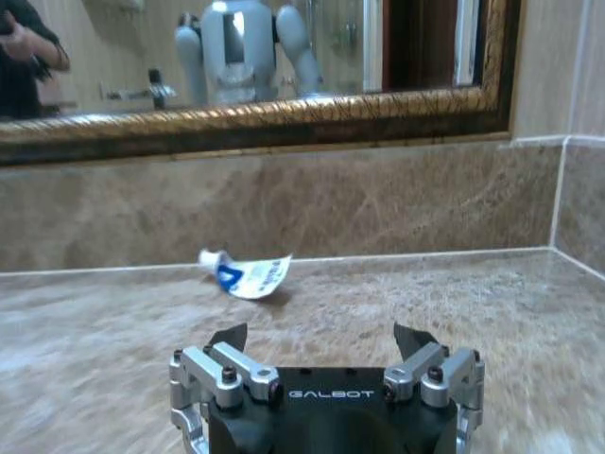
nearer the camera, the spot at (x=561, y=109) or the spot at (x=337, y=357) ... The spot at (x=337, y=357).
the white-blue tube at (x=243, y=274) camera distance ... 17 inches.
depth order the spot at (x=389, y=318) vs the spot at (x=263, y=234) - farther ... The spot at (x=263, y=234).
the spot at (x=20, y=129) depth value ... 18 inches.
